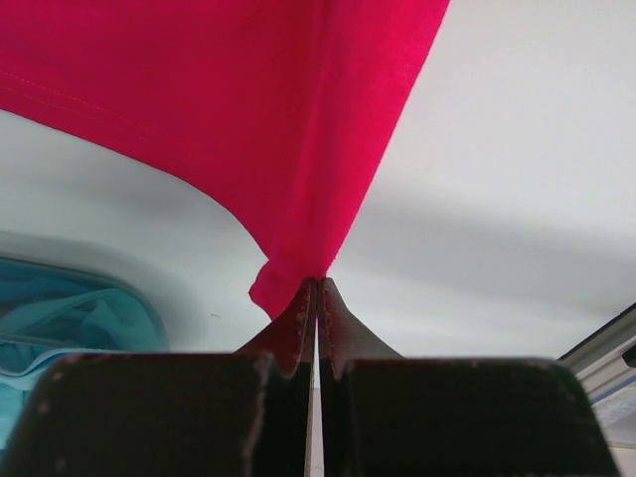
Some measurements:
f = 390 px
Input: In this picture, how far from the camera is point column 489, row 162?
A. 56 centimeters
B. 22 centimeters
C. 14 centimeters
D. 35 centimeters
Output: B.
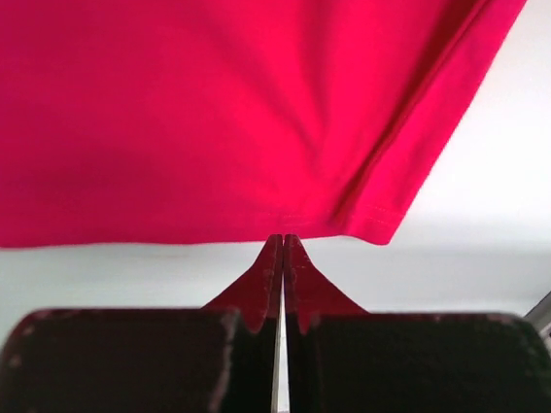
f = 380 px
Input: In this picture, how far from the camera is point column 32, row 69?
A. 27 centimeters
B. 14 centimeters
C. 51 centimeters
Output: B.
